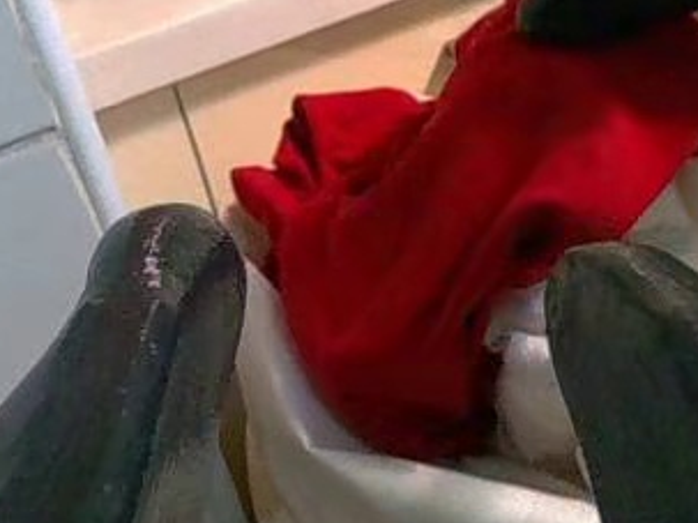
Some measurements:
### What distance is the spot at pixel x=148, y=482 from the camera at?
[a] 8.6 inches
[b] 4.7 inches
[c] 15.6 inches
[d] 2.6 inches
[d]

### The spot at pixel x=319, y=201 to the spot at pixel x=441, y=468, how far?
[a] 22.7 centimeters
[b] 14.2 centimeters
[b]

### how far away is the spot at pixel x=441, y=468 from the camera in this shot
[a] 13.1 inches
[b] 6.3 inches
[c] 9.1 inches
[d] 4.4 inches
[a]

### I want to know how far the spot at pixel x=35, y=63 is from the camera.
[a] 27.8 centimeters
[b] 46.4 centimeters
[a]

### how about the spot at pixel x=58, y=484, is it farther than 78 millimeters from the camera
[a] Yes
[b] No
[b]

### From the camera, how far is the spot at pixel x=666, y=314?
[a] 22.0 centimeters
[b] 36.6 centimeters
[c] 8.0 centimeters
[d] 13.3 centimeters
[c]

